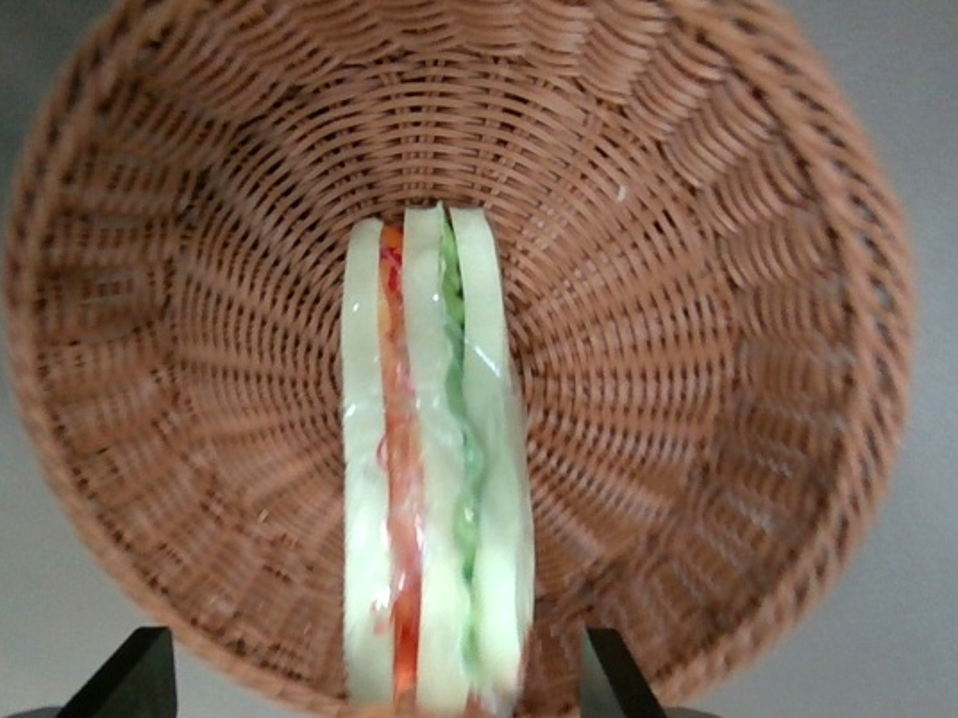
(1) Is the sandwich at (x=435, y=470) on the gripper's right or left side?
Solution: right
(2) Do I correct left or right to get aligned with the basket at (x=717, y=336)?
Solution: right
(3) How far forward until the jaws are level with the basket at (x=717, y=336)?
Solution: approximately 8.9 cm
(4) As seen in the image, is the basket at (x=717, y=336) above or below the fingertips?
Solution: above
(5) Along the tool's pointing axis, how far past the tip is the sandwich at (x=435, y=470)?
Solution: approximately 3.7 cm
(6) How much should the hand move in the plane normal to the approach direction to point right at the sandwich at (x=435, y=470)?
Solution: right by 1.2 cm, up by 3.2 cm
